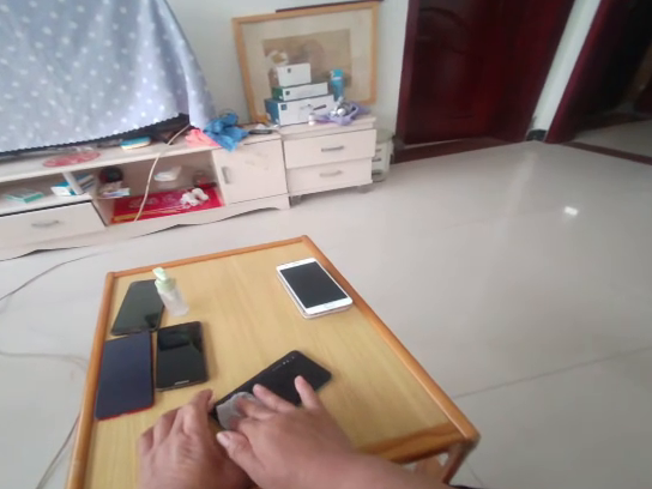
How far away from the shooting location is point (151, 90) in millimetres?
1481

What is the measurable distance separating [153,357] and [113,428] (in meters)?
0.12

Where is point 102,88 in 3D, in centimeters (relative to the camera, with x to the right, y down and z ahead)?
(-92.4, -85.7, 142.4)

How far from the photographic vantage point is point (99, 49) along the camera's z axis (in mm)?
1335

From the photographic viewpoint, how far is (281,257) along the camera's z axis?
75.1 cm

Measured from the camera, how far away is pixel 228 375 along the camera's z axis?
0.50m

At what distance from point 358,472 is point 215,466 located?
0.14 metres

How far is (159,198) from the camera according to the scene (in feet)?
6.47

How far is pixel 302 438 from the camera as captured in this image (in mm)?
351

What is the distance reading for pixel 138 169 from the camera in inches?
67.94

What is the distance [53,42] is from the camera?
1259mm

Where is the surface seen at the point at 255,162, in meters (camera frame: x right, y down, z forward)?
(-0.342, -0.506, 1.739)

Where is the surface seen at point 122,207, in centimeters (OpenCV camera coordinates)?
(-111.3, -26.7, 190.8)

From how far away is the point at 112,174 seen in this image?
73.71 inches
